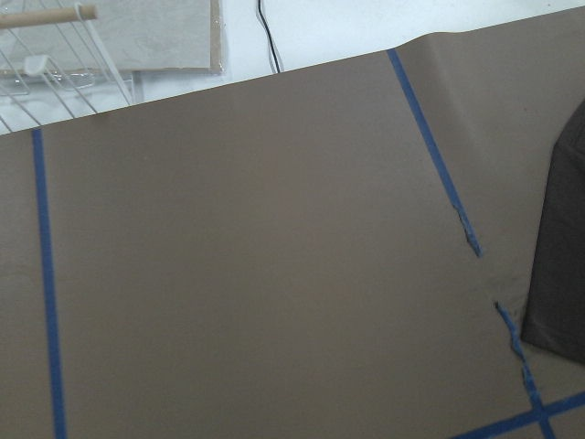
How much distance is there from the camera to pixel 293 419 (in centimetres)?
36.7

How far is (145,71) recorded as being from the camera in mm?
583

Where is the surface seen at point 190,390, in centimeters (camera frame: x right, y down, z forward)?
(-9.0, 14.8, 37.2)

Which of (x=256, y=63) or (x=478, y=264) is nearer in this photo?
(x=478, y=264)

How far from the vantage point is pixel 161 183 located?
0.434 meters

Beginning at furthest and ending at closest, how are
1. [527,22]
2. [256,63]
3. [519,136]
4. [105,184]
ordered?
1. [256,63]
2. [527,22]
3. [519,136]
4. [105,184]

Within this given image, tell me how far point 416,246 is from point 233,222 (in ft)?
0.599

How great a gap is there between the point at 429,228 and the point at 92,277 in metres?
0.330

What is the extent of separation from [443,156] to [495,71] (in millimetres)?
132

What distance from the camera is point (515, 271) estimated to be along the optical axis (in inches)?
16.37

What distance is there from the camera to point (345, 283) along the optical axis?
406mm

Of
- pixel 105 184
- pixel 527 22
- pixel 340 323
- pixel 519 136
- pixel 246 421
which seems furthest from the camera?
pixel 527 22

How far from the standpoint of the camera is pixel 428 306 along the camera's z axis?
1.318 feet

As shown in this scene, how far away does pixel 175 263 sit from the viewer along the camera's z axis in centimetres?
40.8

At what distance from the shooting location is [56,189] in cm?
42.9

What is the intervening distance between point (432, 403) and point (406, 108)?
301mm

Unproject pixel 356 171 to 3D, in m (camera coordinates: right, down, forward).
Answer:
(0.066, -0.053, 0.444)

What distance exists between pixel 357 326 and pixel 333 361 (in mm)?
39

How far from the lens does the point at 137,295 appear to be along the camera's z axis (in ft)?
1.304

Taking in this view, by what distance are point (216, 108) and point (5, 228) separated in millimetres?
241

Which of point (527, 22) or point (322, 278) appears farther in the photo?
point (527, 22)

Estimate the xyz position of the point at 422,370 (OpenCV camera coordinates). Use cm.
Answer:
(11.7, 13.4, 38.3)

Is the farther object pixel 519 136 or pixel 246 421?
pixel 519 136
